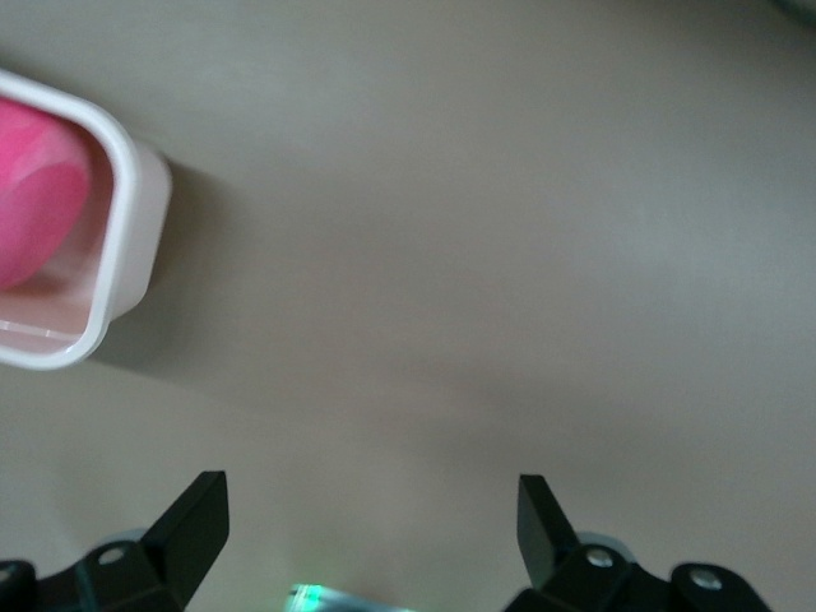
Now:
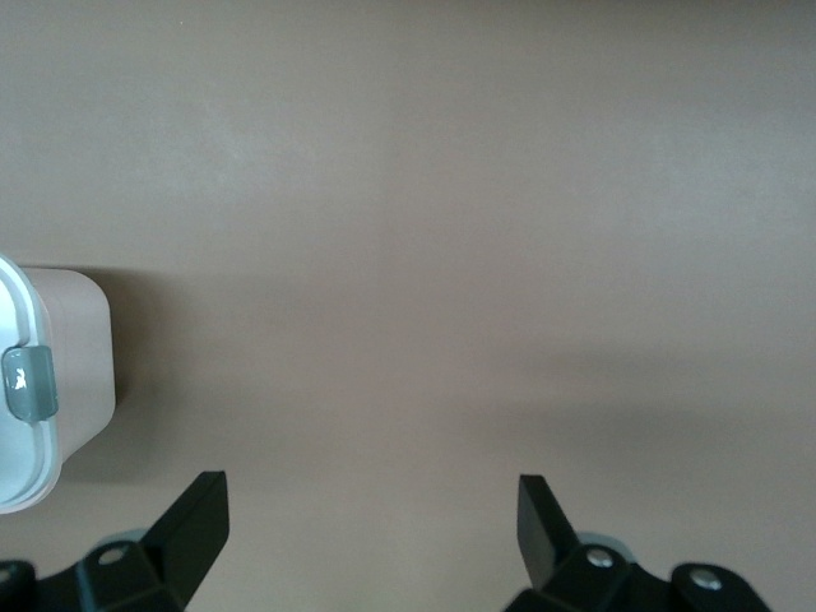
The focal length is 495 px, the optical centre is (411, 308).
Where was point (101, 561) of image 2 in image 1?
on the gripper
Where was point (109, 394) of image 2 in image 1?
[145, 277]
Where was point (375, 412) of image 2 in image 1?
[400, 362]
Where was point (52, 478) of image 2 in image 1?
[93, 345]
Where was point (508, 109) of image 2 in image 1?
[608, 113]
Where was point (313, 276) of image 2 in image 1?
[380, 216]
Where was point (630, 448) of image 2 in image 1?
[616, 451]
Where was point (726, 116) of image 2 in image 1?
[789, 180]
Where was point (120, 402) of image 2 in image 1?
[151, 289]
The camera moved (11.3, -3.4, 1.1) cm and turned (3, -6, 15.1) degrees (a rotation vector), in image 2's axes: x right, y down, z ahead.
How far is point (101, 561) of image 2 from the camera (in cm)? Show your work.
Same point in image 1: it moves with the camera, so can't triangulate
Depth ≈ 10.4 cm
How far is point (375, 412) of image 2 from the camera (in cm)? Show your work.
Same point in image 1: (400, 362)
Lens distortion: small
Corrected for the turn = (400, 362) rotated by (-3, 6, -15.1) degrees = (470, 383)
Parallax in x = 470 - 375 = 95 px
Pixels from centre = 470 - 411 = 59 px
Depth = (focal length * move right - pixels from centre * move ahead) / parallax = (495 * 11.3 - 59 * 1.1) / 95 = (5593.5 - 64.9) / 95 = 5528.6 / 95 = 58.2 cm
